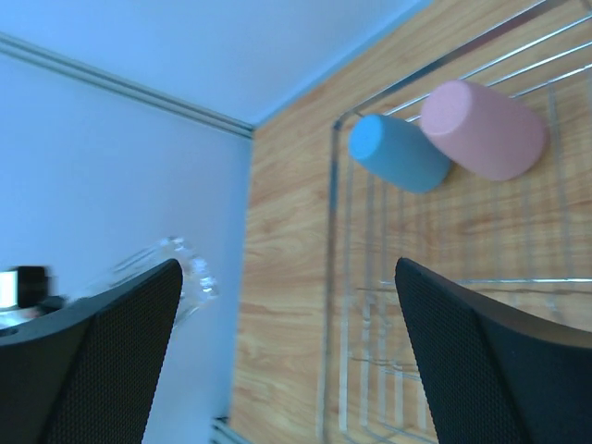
<question>A bar sliding in from the right side of the image would reach which one last, the blue cup at (387, 145) or the pink cup at (482, 129)?</question>
<answer>the blue cup</answer>
<question>After rotating the photo 90 degrees counterclockwise, is the blue cup at (387, 145) lower or higher than the pink cup at (482, 129)?</question>
<answer>lower</answer>
<question>Suppose I mirror this picture across its vertical axis. Would the dish rack at (512, 240) then appear on the left or right?</question>
<answer>left</answer>
